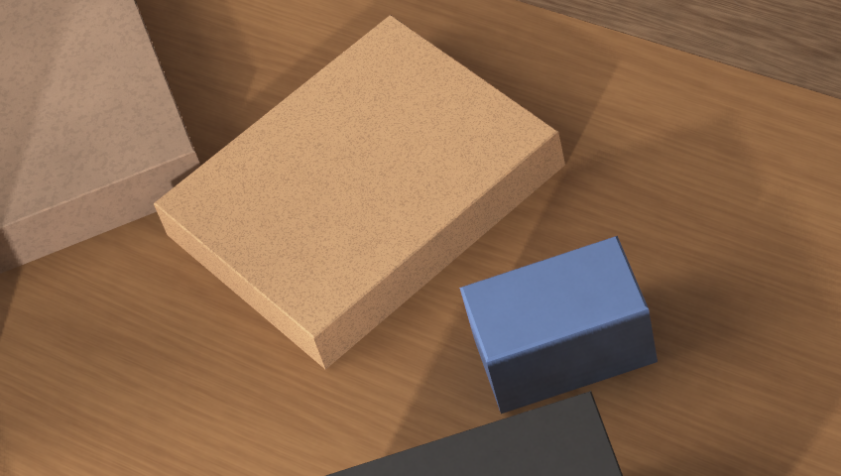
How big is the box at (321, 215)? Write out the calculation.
Actual size ≈ 17.5 cm
Opposite edges: (234, 291), (482, 78)
Size in the image = √((482 − 234)² + (291 − 78)²) = 327 px
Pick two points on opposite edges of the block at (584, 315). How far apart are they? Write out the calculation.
Actual size ≈ 8.2 cm
Opposite edges: (479, 351), (643, 296)
Size in the image = √((643 − 479)² + (351 − 296)²) = 173 px
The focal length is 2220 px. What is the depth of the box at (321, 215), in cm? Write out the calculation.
Distance from the camera = focal length × actual size / size in the image = 2220 × 17.5 / 327 = 118.8 cm
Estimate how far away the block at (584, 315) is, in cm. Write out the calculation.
Distance from the camera = focal length × actual size / size in the image = 2220 × 8.2 / 173 = 105.2 cm
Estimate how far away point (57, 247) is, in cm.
120.6
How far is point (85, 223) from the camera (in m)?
1.201
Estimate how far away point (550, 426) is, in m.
0.997
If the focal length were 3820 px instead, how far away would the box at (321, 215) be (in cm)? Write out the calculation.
Distance from the camera = focal length × actual size / size in the image = 3820 × 17.5 / 327 = 204.4 cm
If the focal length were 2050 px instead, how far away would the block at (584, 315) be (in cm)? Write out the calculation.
Distance from the camera = focal length × actual size / size in the image = 2050 × 8.2 / 173 = 97.2 cm
